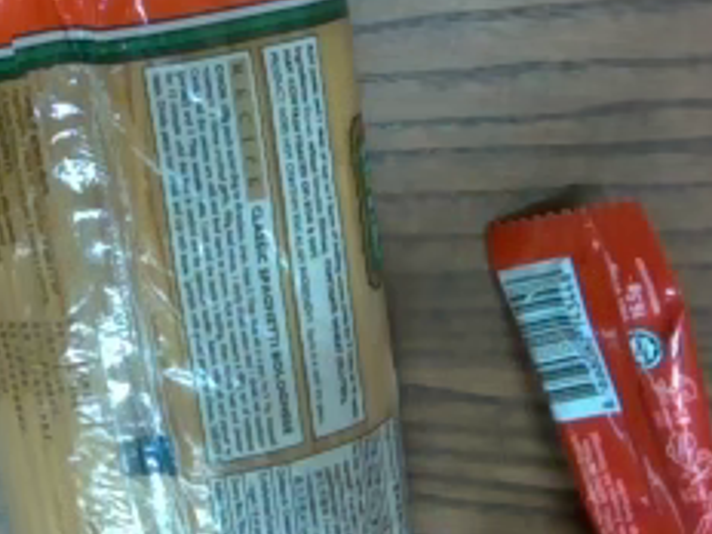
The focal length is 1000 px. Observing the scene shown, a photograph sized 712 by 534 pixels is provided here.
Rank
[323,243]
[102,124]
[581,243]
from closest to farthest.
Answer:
[102,124]
[323,243]
[581,243]

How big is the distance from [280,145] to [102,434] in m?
0.064

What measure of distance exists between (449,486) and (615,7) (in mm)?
109

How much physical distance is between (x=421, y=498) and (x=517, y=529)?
2.4 cm

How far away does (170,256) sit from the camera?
0.172m

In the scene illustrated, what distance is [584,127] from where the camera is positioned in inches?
8.54

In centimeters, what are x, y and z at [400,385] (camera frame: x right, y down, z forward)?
(0.9, 2.6, 22.7)

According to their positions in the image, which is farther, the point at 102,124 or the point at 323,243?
the point at 323,243

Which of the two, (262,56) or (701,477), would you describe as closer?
(262,56)

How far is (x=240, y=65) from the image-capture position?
0.167 meters

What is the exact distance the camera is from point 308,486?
19.3 cm

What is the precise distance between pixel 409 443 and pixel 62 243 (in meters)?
0.098

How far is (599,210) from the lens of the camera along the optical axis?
202 millimetres

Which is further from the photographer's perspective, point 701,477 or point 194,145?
point 701,477

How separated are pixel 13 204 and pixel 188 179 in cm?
3.2

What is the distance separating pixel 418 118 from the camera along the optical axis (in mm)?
210

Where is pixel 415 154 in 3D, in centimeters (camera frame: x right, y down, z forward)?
(1.1, -2.3, 21.2)

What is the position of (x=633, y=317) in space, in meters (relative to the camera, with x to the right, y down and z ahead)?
(0.052, 0.009, 0.206)

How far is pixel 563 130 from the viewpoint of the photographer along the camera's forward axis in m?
0.216

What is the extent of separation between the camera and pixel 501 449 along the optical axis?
0.236 metres

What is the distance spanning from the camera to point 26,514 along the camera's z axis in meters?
0.195

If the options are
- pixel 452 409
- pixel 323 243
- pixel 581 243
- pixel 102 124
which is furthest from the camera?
pixel 452 409
